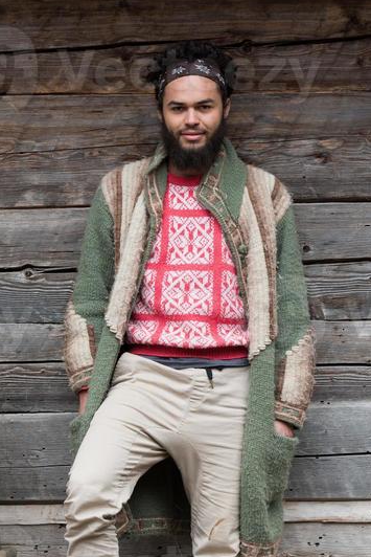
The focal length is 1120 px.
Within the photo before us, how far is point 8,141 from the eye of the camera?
445 cm

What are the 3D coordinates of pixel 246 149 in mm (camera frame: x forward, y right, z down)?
(4401, 236, -502)

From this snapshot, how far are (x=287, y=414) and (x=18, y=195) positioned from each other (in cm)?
139

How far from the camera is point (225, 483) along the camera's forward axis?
393 cm

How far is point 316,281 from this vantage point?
4.38 m

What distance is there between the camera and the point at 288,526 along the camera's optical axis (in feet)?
14.2

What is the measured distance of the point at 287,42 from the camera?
441cm

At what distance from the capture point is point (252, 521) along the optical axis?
3.87 metres

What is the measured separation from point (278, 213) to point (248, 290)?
1.12 ft

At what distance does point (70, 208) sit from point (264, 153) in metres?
0.79

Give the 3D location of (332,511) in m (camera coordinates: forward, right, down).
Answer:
(4.33, 0.57, 0.90)

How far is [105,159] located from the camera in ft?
14.5

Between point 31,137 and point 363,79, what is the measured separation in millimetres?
1314

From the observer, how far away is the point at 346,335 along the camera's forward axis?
435 cm

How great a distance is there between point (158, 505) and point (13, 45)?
1.88 meters

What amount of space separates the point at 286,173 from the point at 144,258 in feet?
2.39

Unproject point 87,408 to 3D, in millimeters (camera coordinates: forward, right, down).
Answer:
(3956, -348, 461)

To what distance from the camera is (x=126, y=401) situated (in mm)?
3951
